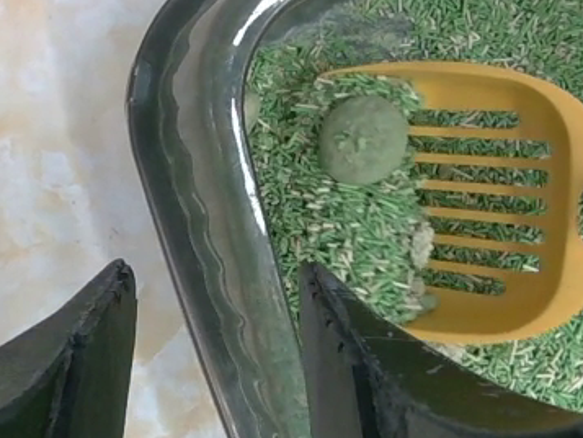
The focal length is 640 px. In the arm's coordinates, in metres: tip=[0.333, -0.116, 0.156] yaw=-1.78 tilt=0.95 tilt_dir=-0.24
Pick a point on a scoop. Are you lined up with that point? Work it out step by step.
Scoop: pixel (500, 213)
Going straight down, the gripper lands at: (211, 269)
Gap right in the image: about 0.110 m
Gap up in the image: about 0.020 m
Image right, in the arm's axes = (cos(yaw), sin(yaw)) = (cos(-1.78), sin(-1.78)) = (-0.208, -0.978)
Image up, in the arm's axes = (-sin(yaw), cos(yaw)) = (0.978, -0.208)
Move = gap right * image right + gap up * image up = 0.110 * (-0.208, -0.978) + 0.020 * (0.978, -0.208) = (-0.003, -0.112) m
New position = tip + move = (0.333, -0.116) + (-0.003, -0.112) = (0.330, -0.228) m
Length of the move = sqrt((-0.003)^2 + (-0.112)^2) = 0.112 m
Lined up (within 0.02 m)? 0.112 >= 0.02, so no
